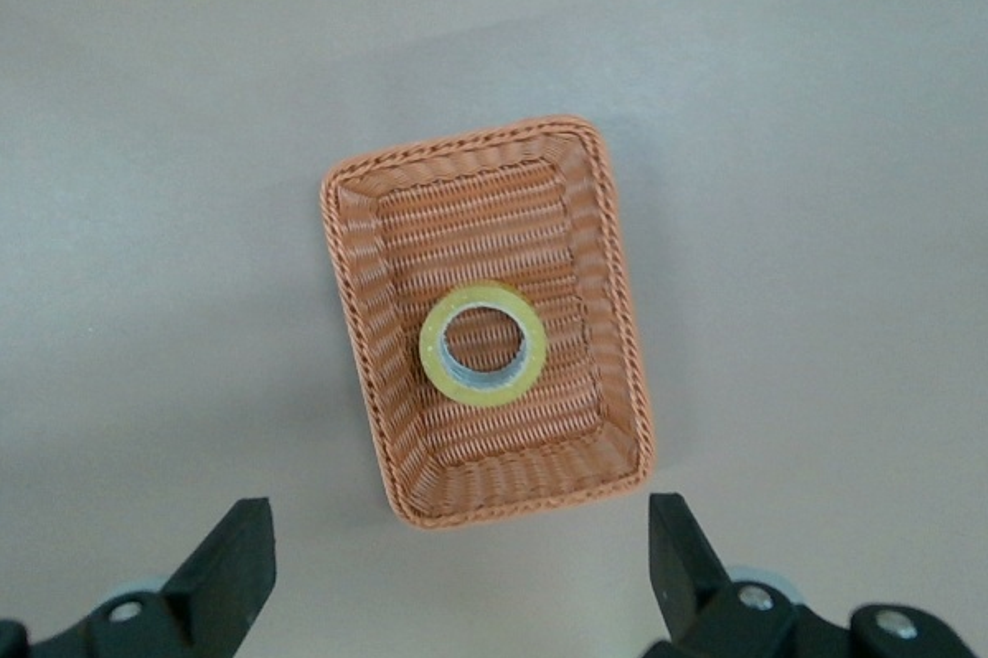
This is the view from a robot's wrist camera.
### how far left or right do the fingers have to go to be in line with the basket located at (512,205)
The arm's lateral step to align the jaws with the basket located at (512,205) is 2.3 centimeters right.

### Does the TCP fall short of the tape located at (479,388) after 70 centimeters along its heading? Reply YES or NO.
NO

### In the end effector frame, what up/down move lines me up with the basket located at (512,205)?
On the wrist cam picture, the basket located at (512,205) is away from where the fingers aim, vertically, by 7.4 centimeters up.

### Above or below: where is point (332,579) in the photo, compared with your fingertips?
In the photo, point (332,579) is below the fingertips.

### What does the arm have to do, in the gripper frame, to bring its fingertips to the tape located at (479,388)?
The hand-frame displacement from the fingertips to the tape located at (479,388) is 0.8 centimeters left, 9.1 centimeters down and 40.9 centimeters forward.

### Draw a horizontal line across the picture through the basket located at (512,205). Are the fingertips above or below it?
The fingertips appear below the basket located at (512,205) in the picture.

